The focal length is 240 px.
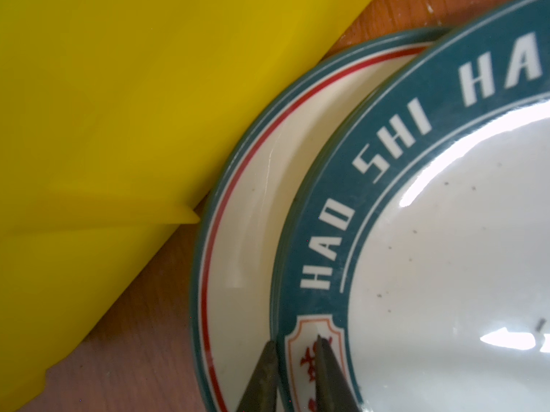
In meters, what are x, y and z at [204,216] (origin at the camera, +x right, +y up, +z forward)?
(-0.029, -0.004, 0.106)

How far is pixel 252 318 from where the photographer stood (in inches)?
3.95

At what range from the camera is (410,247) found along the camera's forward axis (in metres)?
0.09

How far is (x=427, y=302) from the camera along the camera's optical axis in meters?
0.09

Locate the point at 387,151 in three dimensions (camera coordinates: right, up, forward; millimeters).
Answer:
(41, 19, 86)

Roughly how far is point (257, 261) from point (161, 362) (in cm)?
7.5

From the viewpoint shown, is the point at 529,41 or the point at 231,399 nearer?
the point at 529,41

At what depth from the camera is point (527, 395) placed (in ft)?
0.26

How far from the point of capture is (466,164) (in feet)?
0.28

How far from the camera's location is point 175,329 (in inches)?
4.91

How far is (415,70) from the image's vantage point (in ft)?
0.26

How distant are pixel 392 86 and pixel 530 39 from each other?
46 millimetres

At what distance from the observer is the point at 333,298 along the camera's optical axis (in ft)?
0.30

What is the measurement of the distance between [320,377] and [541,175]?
0.336 ft

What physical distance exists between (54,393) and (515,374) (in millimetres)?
207

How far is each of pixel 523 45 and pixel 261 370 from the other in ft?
0.42

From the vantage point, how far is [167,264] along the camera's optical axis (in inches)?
4.99

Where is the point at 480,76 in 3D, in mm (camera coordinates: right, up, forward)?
(71, 42, 78)

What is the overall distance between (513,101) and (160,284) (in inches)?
6.47
